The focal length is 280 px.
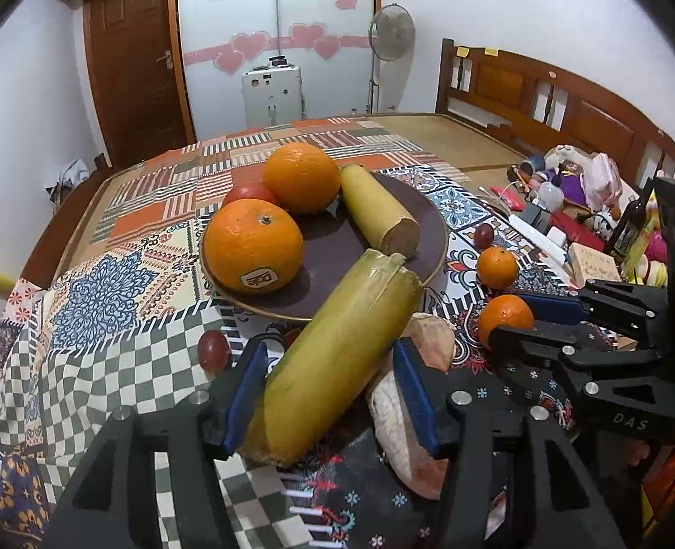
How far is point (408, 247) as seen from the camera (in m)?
0.19

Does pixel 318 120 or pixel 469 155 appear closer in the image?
pixel 469 155

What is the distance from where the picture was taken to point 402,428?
0.10 meters

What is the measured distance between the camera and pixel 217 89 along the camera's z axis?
1.51 m

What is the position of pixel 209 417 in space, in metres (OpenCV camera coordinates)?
(-0.036, 0.040, 0.064)

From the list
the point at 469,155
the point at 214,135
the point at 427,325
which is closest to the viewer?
the point at 427,325

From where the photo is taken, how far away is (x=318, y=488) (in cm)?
10.3

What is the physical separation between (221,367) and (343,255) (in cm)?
11.7

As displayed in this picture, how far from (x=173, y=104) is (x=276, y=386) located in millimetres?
2707

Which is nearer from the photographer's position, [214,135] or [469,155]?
[469,155]

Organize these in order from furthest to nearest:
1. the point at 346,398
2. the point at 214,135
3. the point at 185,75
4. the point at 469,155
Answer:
the point at 214,135
the point at 185,75
the point at 469,155
the point at 346,398

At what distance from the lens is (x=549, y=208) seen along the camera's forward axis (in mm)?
508

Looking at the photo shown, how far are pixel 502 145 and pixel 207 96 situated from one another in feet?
6.20

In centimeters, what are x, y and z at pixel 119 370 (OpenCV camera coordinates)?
(-15.2, 6.8, 14.1)

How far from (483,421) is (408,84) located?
2166mm

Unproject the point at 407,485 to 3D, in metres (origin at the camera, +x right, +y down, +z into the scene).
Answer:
(0.032, 0.095, 0.096)

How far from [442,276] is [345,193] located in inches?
4.09

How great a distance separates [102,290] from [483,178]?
973 millimetres

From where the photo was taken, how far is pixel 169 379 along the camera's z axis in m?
0.14

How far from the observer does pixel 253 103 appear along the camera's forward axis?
4.632ft

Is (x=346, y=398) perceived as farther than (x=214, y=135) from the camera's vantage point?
No

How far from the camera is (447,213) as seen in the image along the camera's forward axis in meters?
0.27

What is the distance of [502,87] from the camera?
97.2cm
